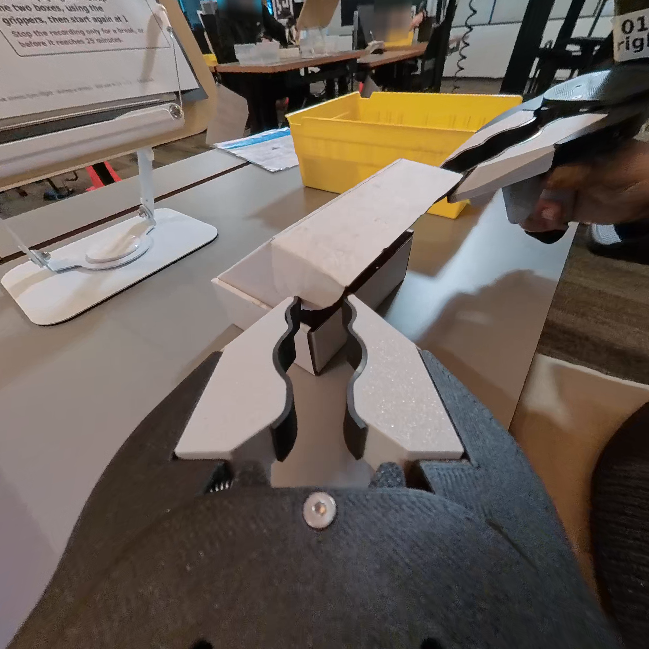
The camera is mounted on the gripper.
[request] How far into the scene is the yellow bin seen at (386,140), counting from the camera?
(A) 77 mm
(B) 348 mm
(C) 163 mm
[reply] B
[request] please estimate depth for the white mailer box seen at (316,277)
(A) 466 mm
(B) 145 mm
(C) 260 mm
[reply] B
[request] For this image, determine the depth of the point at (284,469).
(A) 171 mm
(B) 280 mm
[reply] A
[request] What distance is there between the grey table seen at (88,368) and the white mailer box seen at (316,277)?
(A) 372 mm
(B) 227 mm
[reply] B
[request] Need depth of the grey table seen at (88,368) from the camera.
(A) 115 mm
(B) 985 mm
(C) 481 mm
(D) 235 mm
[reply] D
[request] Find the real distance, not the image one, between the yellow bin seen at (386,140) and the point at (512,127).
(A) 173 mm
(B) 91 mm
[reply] A
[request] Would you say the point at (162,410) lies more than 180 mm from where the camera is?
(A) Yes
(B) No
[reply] B
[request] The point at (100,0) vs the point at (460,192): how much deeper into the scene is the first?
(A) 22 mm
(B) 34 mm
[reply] B
